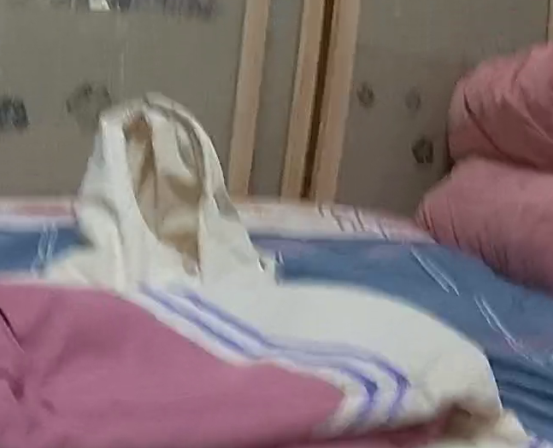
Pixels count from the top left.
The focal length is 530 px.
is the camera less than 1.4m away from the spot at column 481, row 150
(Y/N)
Y

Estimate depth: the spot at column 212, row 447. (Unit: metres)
It's about 0.26m away.

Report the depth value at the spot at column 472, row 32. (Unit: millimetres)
Somewhere near 1268mm.

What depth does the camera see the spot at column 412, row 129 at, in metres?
1.27m, roughly.

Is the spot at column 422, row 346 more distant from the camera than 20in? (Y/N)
N

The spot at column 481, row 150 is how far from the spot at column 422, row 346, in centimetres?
My estimate is 80cm.

